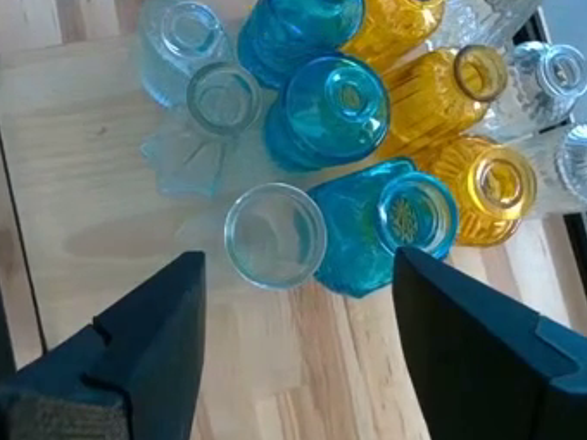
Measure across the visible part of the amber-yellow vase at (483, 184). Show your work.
Actual size ≈ 6.7 cm
Opposite edges: (459, 137), (509, 235)
Size in the image = √((509 - 459)² + (235 - 137)²) = 110 px
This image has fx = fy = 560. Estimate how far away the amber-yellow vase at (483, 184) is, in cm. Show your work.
Depth = focal length · actual size / size in the image = 560 · 6.7 / 110 = 34.1 cm
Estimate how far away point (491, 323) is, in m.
0.07
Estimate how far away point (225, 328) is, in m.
0.42
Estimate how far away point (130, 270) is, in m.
0.37
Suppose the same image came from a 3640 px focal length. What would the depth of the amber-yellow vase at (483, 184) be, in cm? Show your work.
Depth = focal length · actual size / size in the image = 3640 · 6.7 / 110 = 221.7 cm
